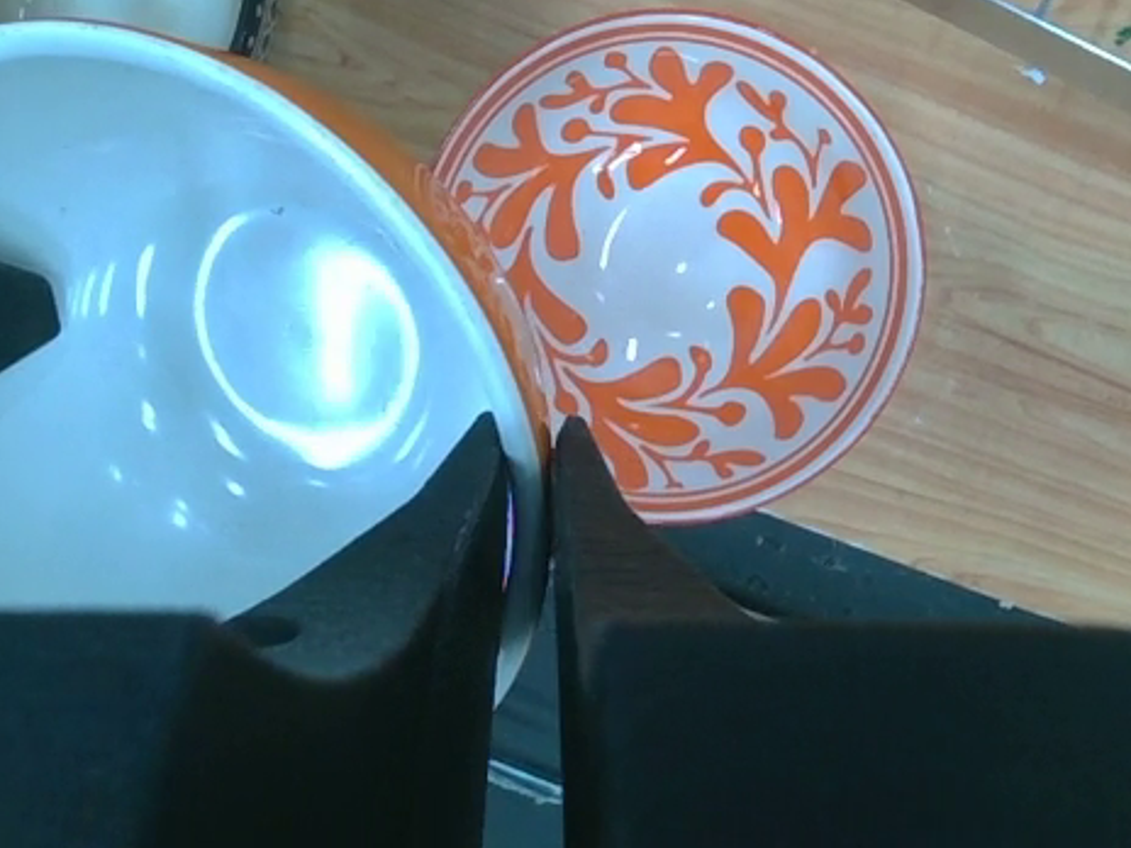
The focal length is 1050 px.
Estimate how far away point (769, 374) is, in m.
0.27
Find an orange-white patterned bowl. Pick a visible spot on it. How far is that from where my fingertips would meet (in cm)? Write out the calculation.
Where the fingertips would meet: at (533, 436), depth ≈ 14.9 cm
Orange-white patterned bowl: at (666, 164), depth ≈ 27.3 cm
Forward = object depth - fingertip depth = 27.3 - 14.9 = 12.4 cm
Right of the fingertips ≈ 3.0 cm
Down from the fingertips ≈ -5.4 cm
Total distance = sqrt(forward^2 + right^2 + down^2) = sqrt(12.4^2 + 3.0^2 + (-5.4)^2) = 13.9 cm
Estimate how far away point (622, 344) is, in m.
0.28
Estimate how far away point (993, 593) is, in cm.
28.9
